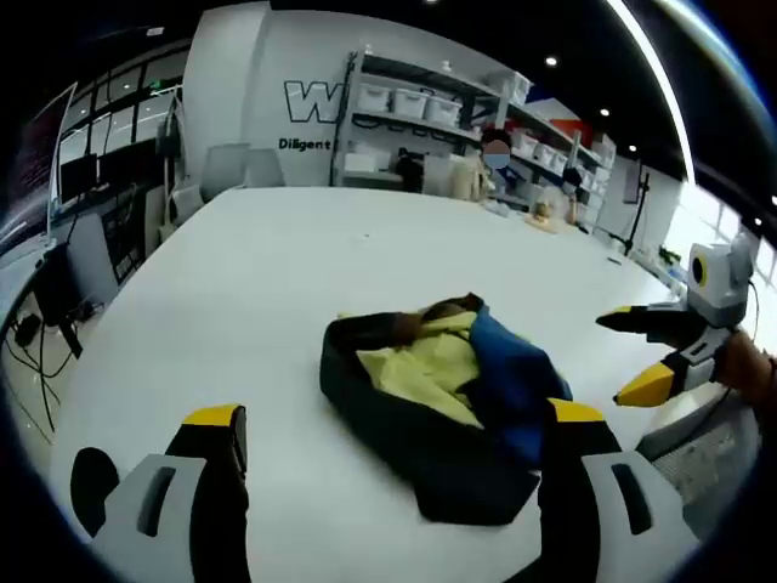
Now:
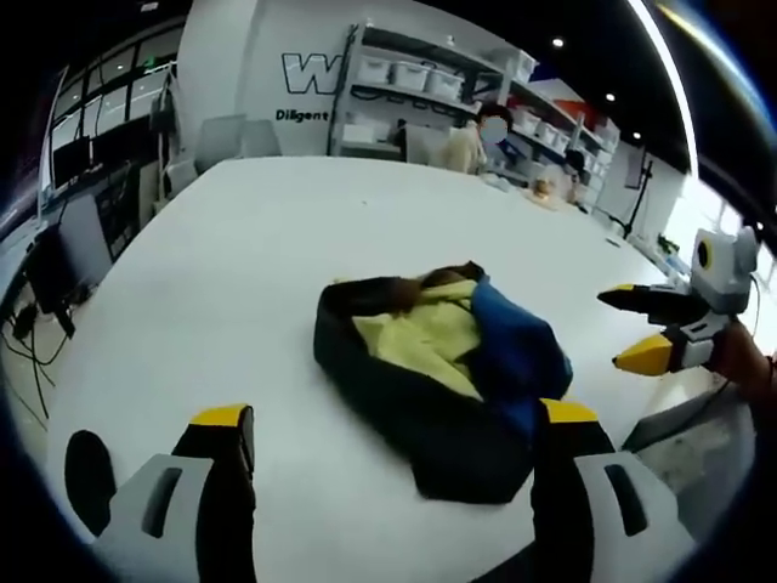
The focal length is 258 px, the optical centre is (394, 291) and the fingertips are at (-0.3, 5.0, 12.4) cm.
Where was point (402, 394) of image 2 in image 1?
[405, 424]
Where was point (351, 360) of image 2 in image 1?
[356, 393]
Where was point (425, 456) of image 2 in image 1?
[428, 483]
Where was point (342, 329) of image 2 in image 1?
[347, 363]
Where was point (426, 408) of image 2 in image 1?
[428, 437]
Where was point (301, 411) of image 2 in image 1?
[307, 439]
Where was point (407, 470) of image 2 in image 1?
[410, 496]
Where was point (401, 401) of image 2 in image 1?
[403, 431]
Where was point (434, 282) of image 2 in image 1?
[435, 315]
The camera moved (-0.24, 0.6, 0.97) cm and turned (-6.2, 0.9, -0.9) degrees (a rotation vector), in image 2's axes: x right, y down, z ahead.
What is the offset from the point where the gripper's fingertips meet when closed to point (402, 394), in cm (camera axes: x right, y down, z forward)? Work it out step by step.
Same point in image 1: (405, 424)
Lens distortion: small
Without the rotation = (405, 424) rotated by (6.2, -0.9, 0.9) degrees = (399, 390)
Shift in y = 390 − 394 = -4 px, too small to triangulate
Estimated depth ≈ 16.2 cm
Right of the camera ≈ 0.6 cm
Down from the camera ≈ 6.9 cm
Offset = (right, down, depth) − fingertips = (0.6, 6.9, 16.2) − (-0.3, 5.0, 12.4) = (0.9, 1.9, 3.8) cm
Is that point where the fingertips would close? no
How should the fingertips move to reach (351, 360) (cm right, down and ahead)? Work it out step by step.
Same point in image 1: (356, 393)
Lens distortion: small
Without the rotation = (356, 393) rotated by (6.2, -0.9, 0.9) degrees = (352, 362)
Shift in y = 362 − 360 = 2 px, too small to triangulate
Estimated depth ≈ 17.8 cm
Right of the camera ≈ -3.1 cm
Down from the camera ≈ 4.9 cm
Offset = (right, down, depth) − fingertips = (-3.1, 4.9, 17.8) − (-0.3, 5.0, 12.4) = (-2.8, -0.1, 5.4) cm
Is that point where the fingertips would close? no
